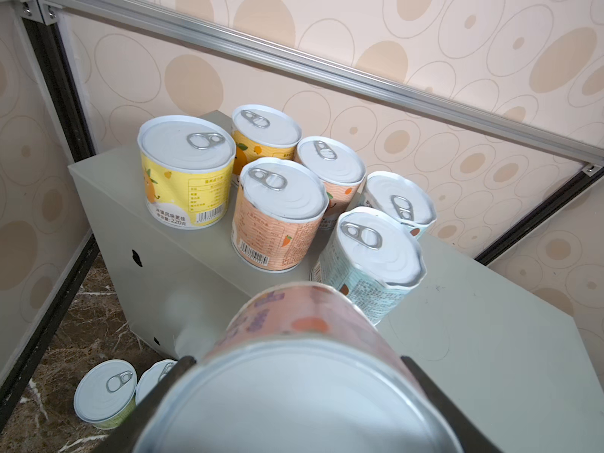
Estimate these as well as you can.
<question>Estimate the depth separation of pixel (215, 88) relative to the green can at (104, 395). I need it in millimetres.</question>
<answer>It's 125mm farther away.</answer>
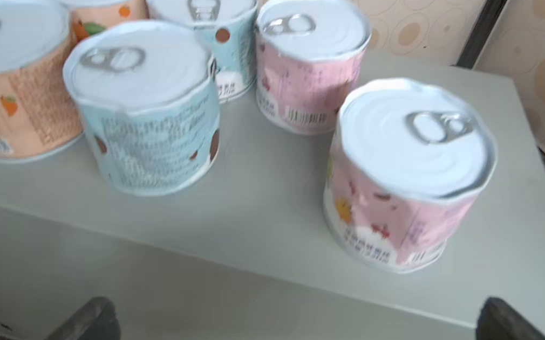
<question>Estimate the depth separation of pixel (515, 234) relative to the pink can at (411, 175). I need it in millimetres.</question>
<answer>It's 55mm farther away.</answer>
